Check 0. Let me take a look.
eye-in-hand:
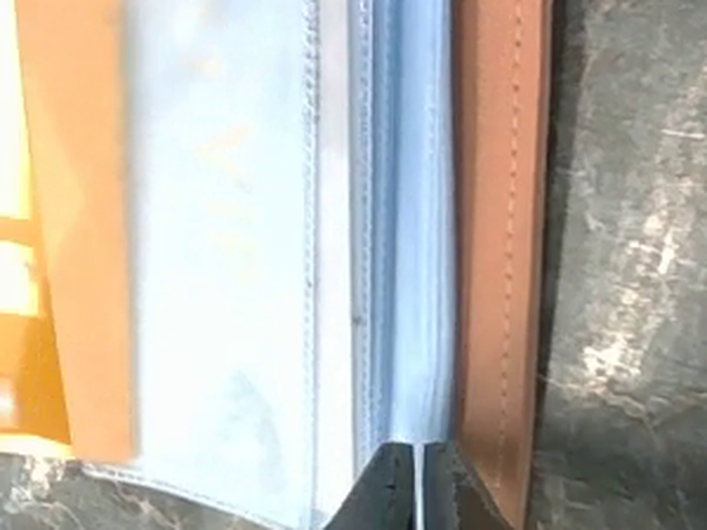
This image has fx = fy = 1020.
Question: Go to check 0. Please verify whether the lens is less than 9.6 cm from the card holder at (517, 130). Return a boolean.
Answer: False

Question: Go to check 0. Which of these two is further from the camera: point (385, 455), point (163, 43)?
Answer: That would be point (163, 43).

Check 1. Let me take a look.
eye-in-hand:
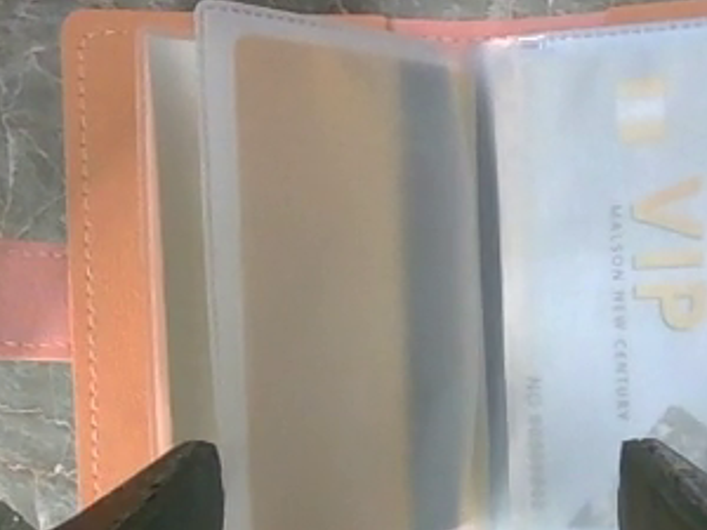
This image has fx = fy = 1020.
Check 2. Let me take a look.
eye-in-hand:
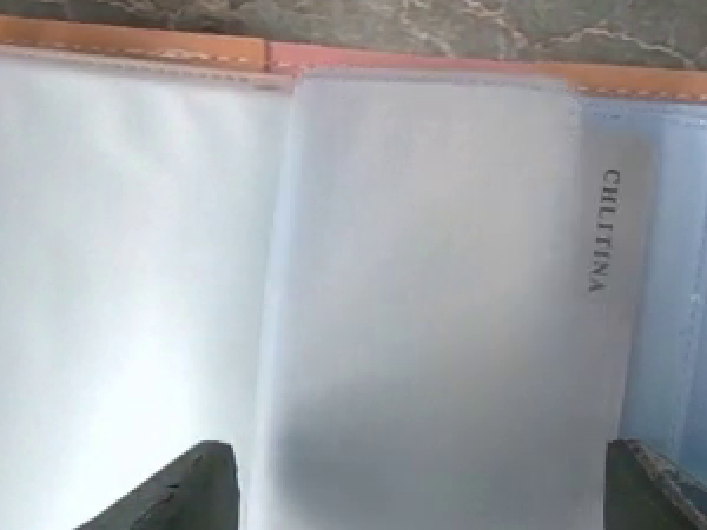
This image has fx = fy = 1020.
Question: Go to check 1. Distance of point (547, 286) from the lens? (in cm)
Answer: The camera is 18.6 cm from point (547, 286).

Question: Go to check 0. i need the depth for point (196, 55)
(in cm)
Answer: Its depth is about 16.2 cm.

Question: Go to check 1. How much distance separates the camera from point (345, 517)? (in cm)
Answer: It's roughly 16.9 cm from the lens.

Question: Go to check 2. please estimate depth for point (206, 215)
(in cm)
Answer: About 16.1 cm.

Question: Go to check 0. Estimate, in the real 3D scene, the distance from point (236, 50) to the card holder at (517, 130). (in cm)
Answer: Just about 4.5 cm.

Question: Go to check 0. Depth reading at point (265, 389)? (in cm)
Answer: I'd say 16.6 cm.

